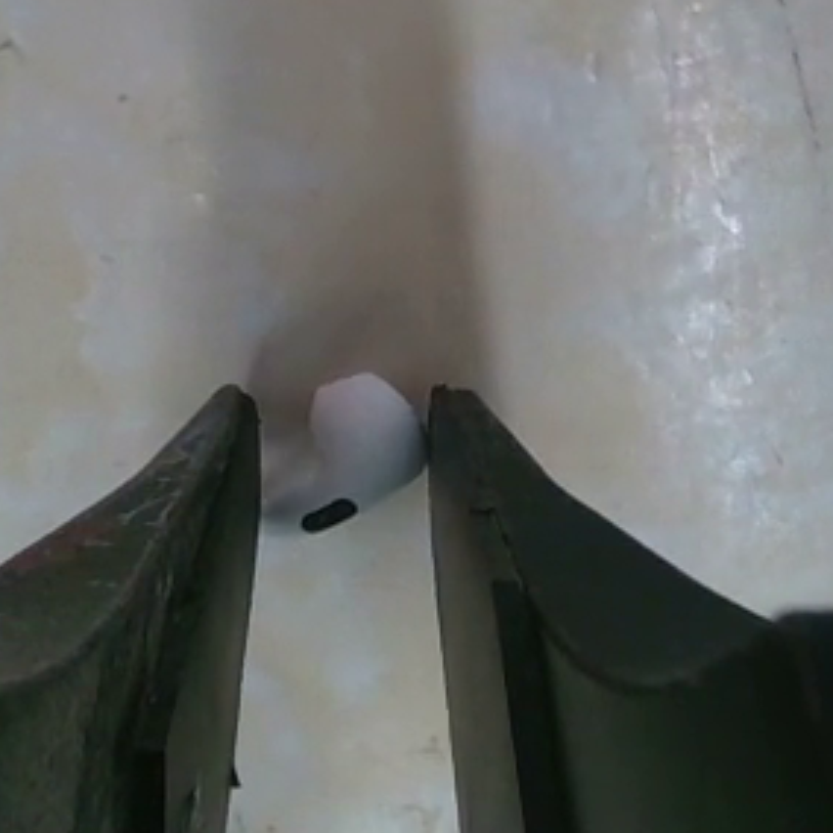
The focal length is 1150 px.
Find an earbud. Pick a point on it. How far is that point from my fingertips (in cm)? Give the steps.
Where the fingertips would meet: pixel (349, 406), depth ≈ 14.9 cm
Earbud: pixel (362, 453), depth ≈ 14.8 cm
Ahead = object depth − fingertip depth = 14.8 − 14.9 = -0.1 cm
Right of the fingertips ≈ 0.2 cm
Down from the fingertips ≈ 0.6 cm
Total distance = √(ahead² + right² + down²) = √((-0.1)² + 0.2² + 0.6²) = 0.6 cm
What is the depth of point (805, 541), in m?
0.155
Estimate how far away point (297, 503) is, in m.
0.155
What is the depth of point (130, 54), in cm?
13.9
